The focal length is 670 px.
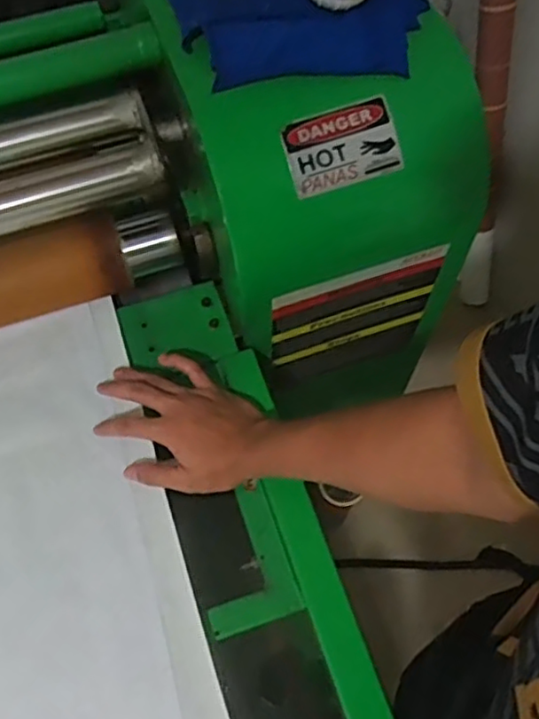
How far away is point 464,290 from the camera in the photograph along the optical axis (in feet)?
5.54

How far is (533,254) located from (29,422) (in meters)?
1.20

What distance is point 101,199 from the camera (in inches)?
26.27

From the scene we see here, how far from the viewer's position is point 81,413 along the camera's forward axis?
71.7 cm

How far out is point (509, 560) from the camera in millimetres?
523

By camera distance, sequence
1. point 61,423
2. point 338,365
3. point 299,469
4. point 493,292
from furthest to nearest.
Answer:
point 493,292 > point 338,365 > point 61,423 > point 299,469

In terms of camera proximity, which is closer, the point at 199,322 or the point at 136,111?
the point at 136,111

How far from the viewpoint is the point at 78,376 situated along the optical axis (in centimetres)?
73.2

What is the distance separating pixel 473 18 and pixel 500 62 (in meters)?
0.10

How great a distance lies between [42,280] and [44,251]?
41 mm

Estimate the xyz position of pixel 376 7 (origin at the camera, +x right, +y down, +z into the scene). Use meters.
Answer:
(0.100, -0.331, 0.626)

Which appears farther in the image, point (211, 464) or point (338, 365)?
point (338, 365)

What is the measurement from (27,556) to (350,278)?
17.22 inches

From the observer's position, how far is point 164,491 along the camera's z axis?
67.5 cm

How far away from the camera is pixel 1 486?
0.68 m

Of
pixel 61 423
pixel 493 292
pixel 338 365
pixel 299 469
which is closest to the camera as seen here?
pixel 299 469

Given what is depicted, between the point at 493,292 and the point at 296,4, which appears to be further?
the point at 493,292

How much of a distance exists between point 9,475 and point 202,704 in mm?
295

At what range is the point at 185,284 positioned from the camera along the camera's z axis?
80.1 cm

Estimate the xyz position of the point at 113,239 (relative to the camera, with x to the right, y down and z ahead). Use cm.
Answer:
(-16.9, -13.0, 71.4)

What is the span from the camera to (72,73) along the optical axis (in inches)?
26.72

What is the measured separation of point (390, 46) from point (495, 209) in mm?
956

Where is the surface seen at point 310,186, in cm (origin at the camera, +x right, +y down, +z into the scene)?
(3.8, -16.0, 61.5)
